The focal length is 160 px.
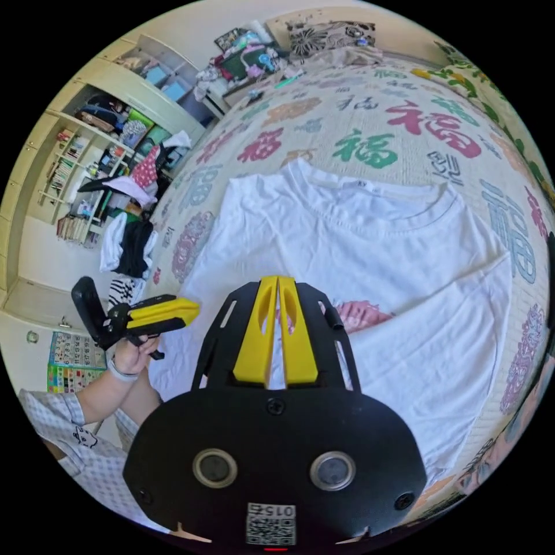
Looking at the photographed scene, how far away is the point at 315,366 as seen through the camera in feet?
0.201

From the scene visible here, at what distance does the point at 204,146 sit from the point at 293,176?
61.5 centimetres

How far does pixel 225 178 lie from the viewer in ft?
1.106

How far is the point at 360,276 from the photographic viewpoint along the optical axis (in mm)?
165

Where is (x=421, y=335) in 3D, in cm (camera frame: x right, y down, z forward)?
(14.6, 5.5, 12.3)

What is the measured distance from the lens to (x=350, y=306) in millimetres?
164

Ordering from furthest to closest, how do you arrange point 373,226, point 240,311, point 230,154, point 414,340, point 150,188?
point 150,188 > point 230,154 > point 373,226 > point 414,340 > point 240,311

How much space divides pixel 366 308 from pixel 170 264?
43.2cm

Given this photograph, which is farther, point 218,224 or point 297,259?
point 218,224

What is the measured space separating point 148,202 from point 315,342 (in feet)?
4.138

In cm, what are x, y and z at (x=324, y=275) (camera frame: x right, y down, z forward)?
(5.2, -0.8, 18.4)

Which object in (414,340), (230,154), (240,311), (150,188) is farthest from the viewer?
(150,188)

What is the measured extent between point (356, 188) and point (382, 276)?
123 millimetres

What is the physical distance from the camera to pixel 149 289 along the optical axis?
0.416m

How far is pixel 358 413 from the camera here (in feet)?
0.133

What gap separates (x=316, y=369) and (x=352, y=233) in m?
0.165

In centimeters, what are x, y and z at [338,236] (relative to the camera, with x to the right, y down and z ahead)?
(7.2, -5.4, 18.5)

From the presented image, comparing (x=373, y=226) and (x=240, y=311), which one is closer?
(x=240, y=311)

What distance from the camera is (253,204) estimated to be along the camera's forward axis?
0.266m

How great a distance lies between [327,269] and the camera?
18.4 centimetres

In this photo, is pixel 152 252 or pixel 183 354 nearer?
pixel 183 354

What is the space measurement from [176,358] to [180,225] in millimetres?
342

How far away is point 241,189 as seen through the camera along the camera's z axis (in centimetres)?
29.4
